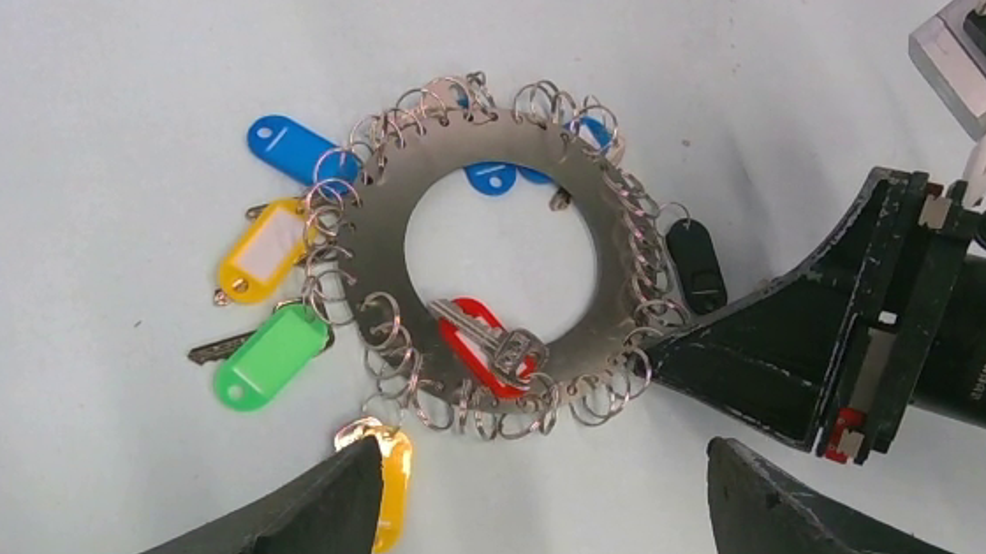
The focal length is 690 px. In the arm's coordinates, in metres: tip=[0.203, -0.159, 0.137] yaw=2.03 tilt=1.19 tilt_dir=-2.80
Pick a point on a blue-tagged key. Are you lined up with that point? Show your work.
Blue-tagged key: pixel (280, 141)
Where the gripper would land, going straight down: (460, 512)
Offset right in the picture ≈ -0.081 m
Offset up in the picture ≈ 0.152 m
Picture right, in the arm's axes = (cos(yaw), sin(yaw)) = (cos(2.03), sin(2.03)) = (-0.443, 0.896)
Picture up, in the arm's axes = (-sin(yaw), cos(yaw)) = (-0.896, -0.443)
Move = offset right · picture right + offset up · picture up = -0.081 · (-0.443, 0.896) + 0.152 · (-0.896, -0.443) = (-0.100, -0.140) m
Goal = tip + move = (0.203, -0.159) + (-0.100, -0.140) = (0.103, -0.299) m
Distance to move = √((-0.100)² + (-0.140)²) = 0.172 m
Lined up (within 0.02 m)? 0.172 ≥ 0.02, so no
